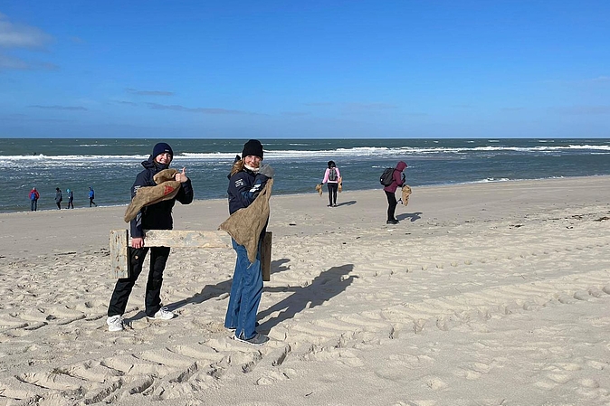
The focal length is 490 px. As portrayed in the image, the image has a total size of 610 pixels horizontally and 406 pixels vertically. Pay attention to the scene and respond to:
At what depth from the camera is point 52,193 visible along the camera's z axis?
23821 mm

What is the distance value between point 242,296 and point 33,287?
3637 mm

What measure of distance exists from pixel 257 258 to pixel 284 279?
238 centimetres

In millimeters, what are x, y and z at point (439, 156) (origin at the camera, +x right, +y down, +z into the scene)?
(15480, -5315, 56467)

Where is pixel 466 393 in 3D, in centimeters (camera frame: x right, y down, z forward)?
(104, 123, 317)

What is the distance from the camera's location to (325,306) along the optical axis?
521 centimetres

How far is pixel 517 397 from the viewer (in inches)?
122

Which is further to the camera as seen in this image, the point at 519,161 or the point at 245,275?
the point at 519,161

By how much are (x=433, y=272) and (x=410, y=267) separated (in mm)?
414

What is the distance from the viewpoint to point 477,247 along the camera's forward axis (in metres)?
8.14

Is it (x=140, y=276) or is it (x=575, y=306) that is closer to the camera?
(x=575, y=306)

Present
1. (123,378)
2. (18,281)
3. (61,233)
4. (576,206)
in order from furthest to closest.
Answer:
(576,206) > (61,233) > (18,281) > (123,378)

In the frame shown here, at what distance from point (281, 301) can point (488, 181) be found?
25839 millimetres

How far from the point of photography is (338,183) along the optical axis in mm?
16143

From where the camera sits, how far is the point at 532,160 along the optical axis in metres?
48.3

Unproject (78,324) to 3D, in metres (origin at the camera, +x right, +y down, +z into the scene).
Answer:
(-2.21, 1.18, 4.77)

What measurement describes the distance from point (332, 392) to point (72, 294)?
398 cm

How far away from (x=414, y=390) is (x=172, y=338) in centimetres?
216

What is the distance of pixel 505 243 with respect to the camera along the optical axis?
8.31 m

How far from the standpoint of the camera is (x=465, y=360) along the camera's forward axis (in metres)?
3.67

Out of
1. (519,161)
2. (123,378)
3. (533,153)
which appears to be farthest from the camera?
(533,153)

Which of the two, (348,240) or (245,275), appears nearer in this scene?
(245,275)

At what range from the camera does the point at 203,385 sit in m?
3.38
